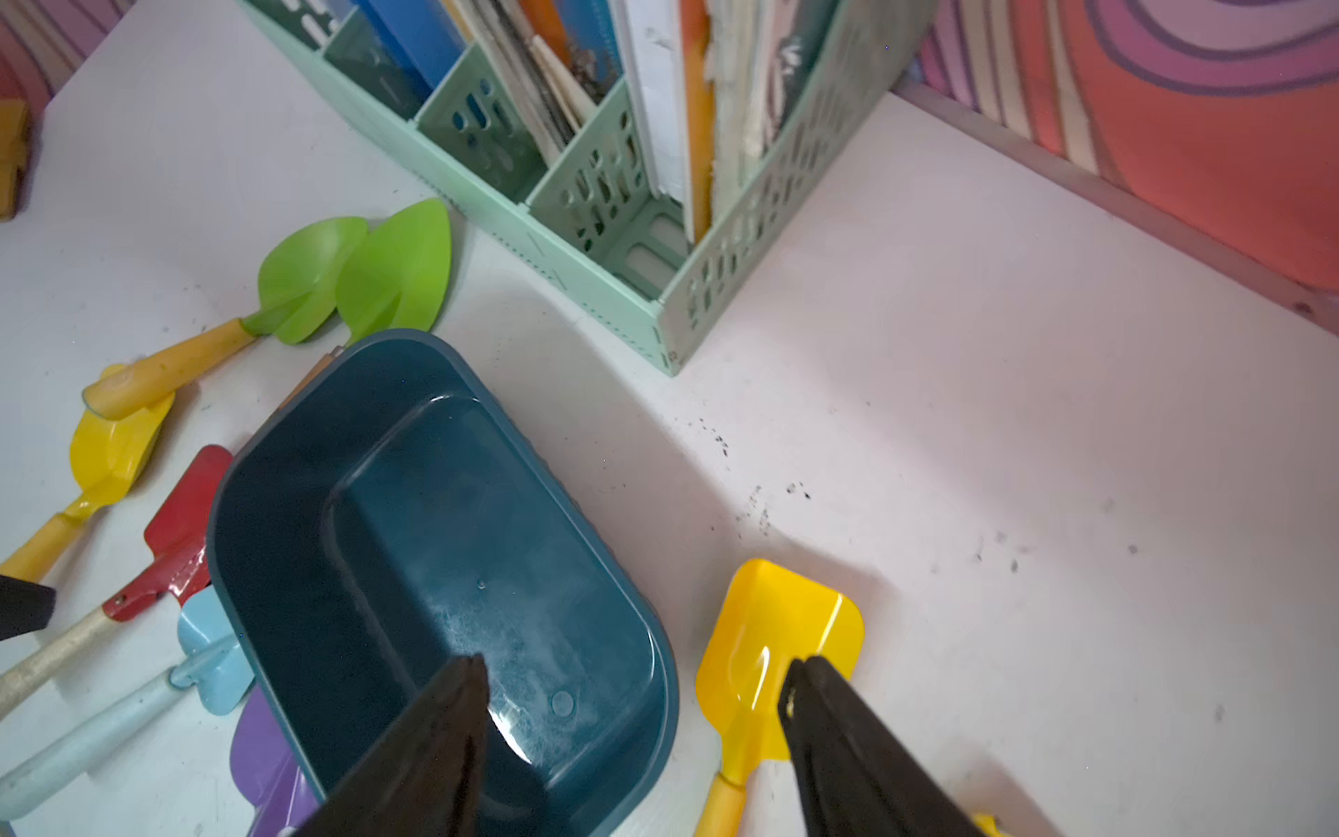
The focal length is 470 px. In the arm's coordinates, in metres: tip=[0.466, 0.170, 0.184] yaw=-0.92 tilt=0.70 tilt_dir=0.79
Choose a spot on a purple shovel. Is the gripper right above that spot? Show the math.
Purple shovel: pixel (267, 777)
Going straight down, the gripper lands at: (688, 591)
Gap right in the image: about -0.246 m
Gap up in the image: about -0.102 m
Image right, in the arm's axes = (cos(yaw), sin(yaw)) = (cos(-0.92), sin(-0.92)) = (0.606, -0.796)
Image up, in the arm's axes = (-sin(yaw), cos(yaw)) = (0.796, 0.606)
Move = gap right * image right + gap up * image up = -0.246 * (0.606, -0.796) + (-0.102) * (0.796, 0.606) = (-0.230, 0.134) m
Goal = tip + move = (0.466, 0.170) + (-0.230, 0.134) = (0.236, 0.304) m
Distance to move = sqrt((-0.230)^2 + 0.134^2) = 0.266 m
Lined up (within 0.02 m)? 0.266 >= 0.02, so no
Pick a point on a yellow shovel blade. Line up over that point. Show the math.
Yellow shovel blade: pixel (783, 620)
Going straight down, the gripper lands at: (688, 591)
Gap right in the image: about 0.049 m
Gap up in the image: about -0.011 m
Image right, in the arm's axes = (cos(yaw), sin(yaw)) = (cos(-0.92), sin(-0.92)) = (0.606, -0.796)
Image up, in the arm's axes = (-sin(yaw), cos(yaw)) = (0.796, 0.606)
Move = gap right * image right + gap up * image up = 0.049 * (0.606, -0.796) + (-0.011) * (0.796, 0.606) = (0.021, -0.046) m
Goal = tip + move = (0.466, 0.170) + (0.021, -0.046) = (0.487, 0.124) m
Distance to move = sqrt(0.021^2 + (-0.046)^2) = 0.051 m
Already lined up (within 0.02 m)? 0.051 >= 0.02, so no
